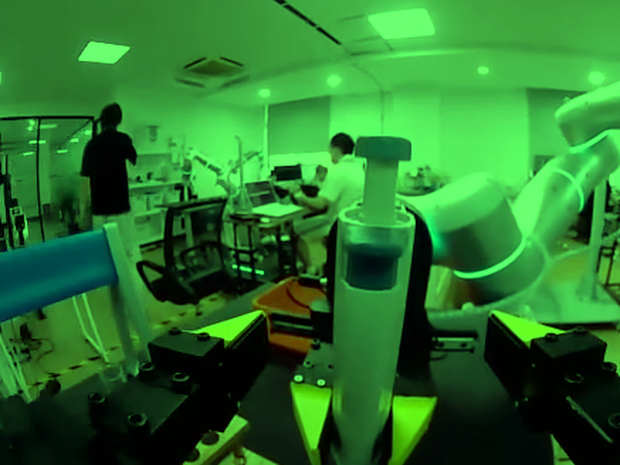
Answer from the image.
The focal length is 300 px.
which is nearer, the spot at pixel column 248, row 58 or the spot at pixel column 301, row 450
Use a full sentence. In this photo, of the spot at pixel column 248, row 58 and the spot at pixel column 301, row 450, the one closer to the camera is the spot at pixel column 301, row 450.
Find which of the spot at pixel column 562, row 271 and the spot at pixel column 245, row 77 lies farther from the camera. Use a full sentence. Between the spot at pixel column 245, row 77 and the spot at pixel column 562, row 271, the one that lies farther from the camera is the spot at pixel column 245, row 77.
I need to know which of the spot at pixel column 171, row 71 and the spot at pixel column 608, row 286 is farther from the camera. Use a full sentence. Between the spot at pixel column 171, row 71 and the spot at pixel column 608, row 286, the greater distance from the camera belongs to the spot at pixel column 171, row 71.
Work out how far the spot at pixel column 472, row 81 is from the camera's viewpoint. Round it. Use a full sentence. From where the picture was taken, the spot at pixel column 472, row 81 is about 3.9 m away.
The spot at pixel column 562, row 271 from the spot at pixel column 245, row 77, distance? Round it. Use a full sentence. The straight-line distance between the spot at pixel column 562, row 271 and the spot at pixel column 245, row 77 is 5.1 m.
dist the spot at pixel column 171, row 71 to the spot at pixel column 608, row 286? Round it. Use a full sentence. In the real scene, the spot at pixel column 171, row 71 and the spot at pixel column 608, row 286 are separated by 5.9 m, point to point.
